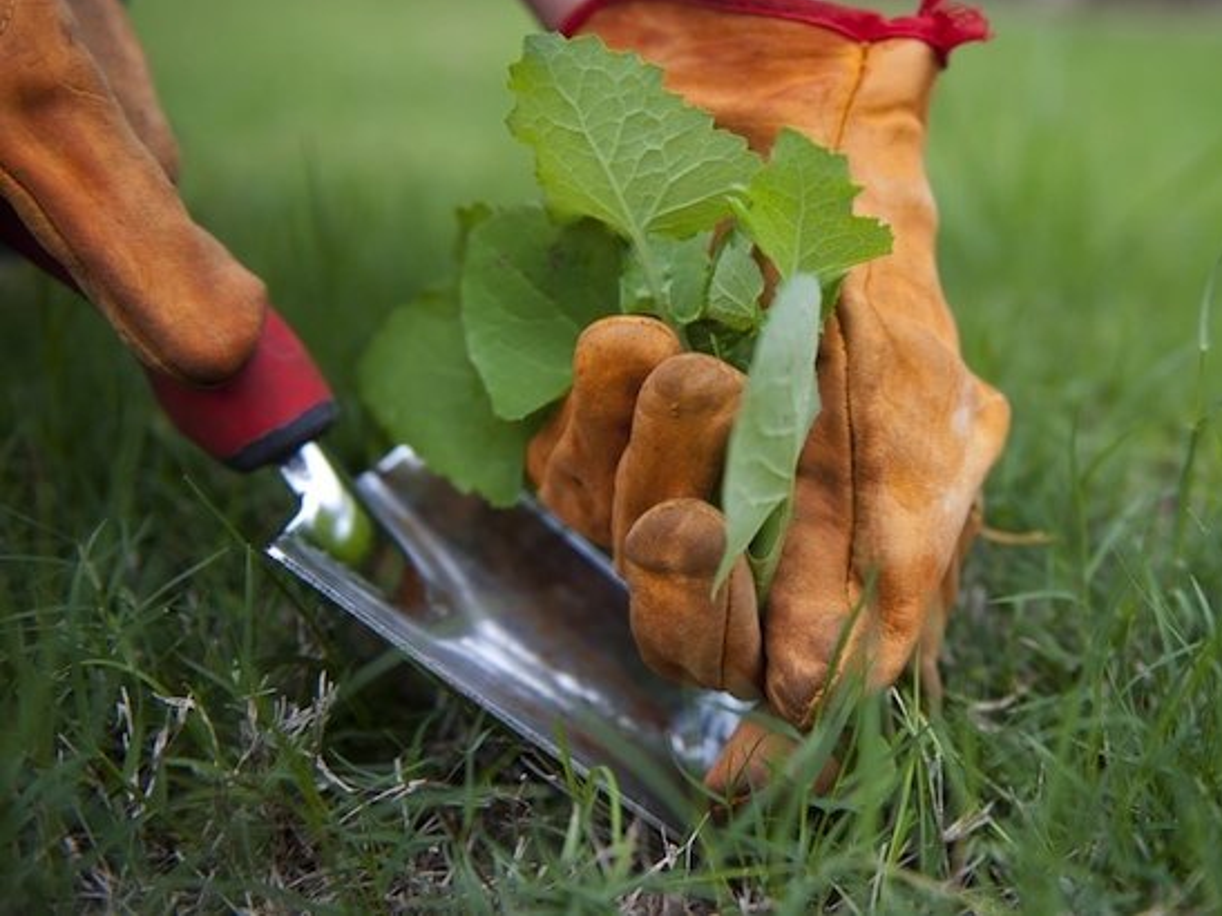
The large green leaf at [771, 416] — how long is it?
Around 2.9 inches

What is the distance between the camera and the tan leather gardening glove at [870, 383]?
Around 21.4 inches

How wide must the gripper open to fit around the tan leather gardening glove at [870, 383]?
Around 4.4 inches

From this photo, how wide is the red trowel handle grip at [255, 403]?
Around 1.6 inches

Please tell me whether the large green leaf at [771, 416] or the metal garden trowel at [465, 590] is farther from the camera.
The metal garden trowel

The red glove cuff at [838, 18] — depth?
Around 22.7 inches

